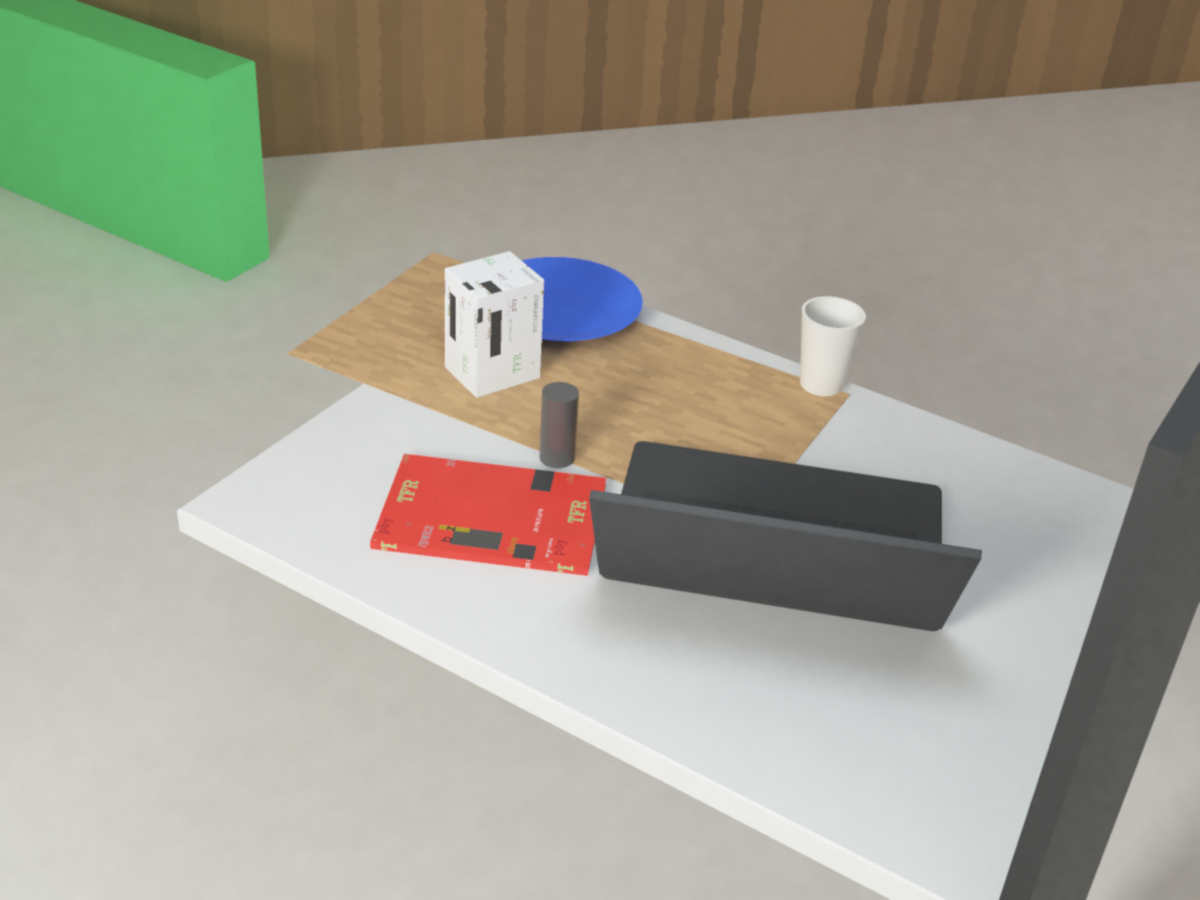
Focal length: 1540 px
The estimated depth of the spot at pixel 871,505 from the camera is 4.9 ft.
Between the cylinder seen at 558,424 and the plate seen at 584,298, the more distant from the lens is the plate.
Depth comparison of the laptop seen at 781,546 and the box seen at 493,323: the farther is the box.
The spot at pixel 795,49 appears at a camera distance of 13.9 ft.
Seen from the camera, of the spot at pixel 497,559 and the spot at pixel 329,12 the further one is the spot at pixel 329,12.
The distance from the camera to the spot at pixel 194,253 comes out to 11.3 ft.
